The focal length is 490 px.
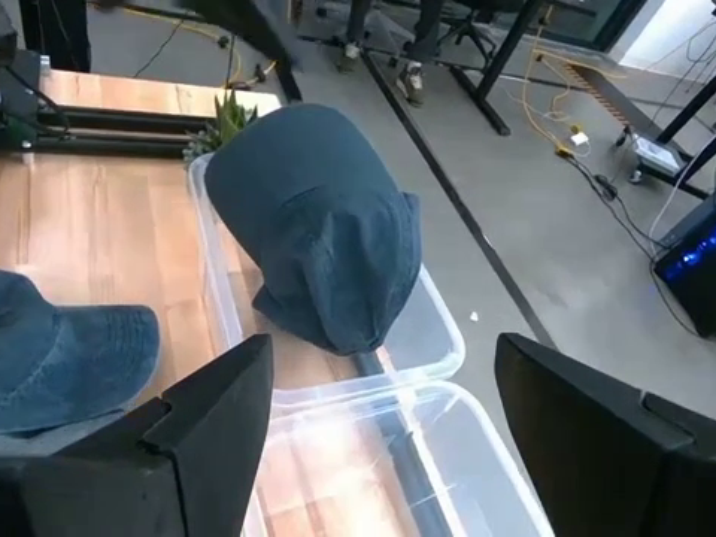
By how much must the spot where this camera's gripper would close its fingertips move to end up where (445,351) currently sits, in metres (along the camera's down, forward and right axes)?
(0.049, 0.290, 0.063)

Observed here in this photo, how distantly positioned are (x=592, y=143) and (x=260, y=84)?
233.5 cm

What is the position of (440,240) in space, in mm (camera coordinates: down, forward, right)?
(-121, 2128, 362)

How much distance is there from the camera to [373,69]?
298.4 cm

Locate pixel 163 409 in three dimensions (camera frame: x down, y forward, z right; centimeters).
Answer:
(2.0, 6.9, -2.8)

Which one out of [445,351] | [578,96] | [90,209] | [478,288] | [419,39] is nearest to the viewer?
[445,351]

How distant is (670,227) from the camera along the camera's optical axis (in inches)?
113.60

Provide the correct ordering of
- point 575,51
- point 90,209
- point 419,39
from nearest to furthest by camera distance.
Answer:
point 90,209 → point 419,39 → point 575,51

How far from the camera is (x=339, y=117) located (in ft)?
1.382

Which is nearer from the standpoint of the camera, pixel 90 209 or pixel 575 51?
pixel 90 209

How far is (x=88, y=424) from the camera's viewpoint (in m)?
0.324

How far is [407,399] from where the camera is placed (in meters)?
0.343

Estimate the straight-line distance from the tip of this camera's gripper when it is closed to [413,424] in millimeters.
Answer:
286

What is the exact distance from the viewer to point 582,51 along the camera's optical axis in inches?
185.08

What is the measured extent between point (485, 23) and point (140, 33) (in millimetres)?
2386

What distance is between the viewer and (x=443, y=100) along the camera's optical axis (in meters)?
3.048

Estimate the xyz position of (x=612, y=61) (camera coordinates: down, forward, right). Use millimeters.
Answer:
(-2017, 4728, 2479)

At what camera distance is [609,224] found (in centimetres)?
273.8

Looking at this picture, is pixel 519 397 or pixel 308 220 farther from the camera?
pixel 308 220

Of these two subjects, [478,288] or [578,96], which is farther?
[578,96]

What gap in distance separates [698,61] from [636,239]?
2.884 m

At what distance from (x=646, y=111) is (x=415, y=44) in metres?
2.370

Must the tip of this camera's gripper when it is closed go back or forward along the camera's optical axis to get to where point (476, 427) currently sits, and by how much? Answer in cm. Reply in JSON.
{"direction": "forward", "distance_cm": 24.2}

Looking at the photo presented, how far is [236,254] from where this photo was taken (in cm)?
56.4

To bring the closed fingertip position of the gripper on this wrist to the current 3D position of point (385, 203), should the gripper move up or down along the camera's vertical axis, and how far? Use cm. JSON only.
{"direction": "up", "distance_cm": 7.6}

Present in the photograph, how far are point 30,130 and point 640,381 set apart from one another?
2.198m

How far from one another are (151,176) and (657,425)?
0.626 meters
